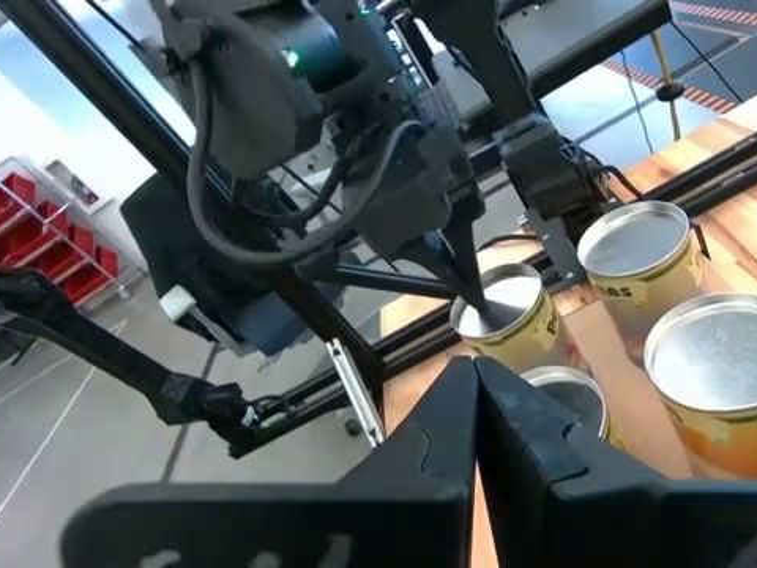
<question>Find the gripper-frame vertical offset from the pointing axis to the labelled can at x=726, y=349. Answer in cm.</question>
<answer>The gripper should go 5.4 centimetres down.</answer>
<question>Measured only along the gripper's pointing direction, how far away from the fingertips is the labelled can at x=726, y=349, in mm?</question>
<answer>Approximately 115 millimetres.</answer>
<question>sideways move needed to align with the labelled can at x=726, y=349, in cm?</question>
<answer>12.6 centimetres to the right, approximately.</answer>
